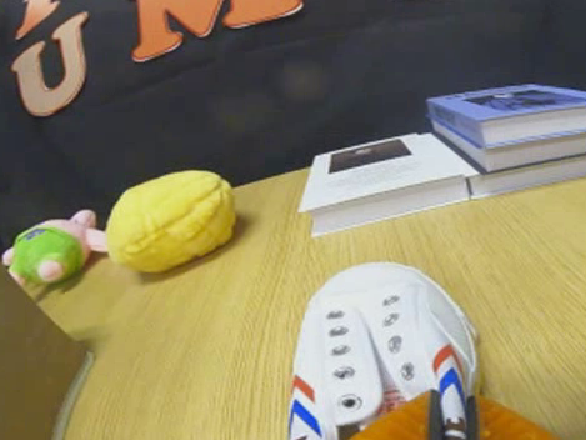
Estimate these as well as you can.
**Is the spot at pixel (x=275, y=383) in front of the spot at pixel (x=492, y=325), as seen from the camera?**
No

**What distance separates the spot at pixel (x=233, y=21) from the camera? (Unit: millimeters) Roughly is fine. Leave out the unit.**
720

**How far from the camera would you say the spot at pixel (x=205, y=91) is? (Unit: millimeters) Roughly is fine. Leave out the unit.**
788

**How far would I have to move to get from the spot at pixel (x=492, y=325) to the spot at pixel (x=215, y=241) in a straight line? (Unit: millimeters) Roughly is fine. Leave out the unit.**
319

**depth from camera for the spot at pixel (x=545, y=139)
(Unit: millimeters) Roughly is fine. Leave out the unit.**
321

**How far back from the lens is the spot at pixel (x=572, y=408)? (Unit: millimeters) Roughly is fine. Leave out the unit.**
128

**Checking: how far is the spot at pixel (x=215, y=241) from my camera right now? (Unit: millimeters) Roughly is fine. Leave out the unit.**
446

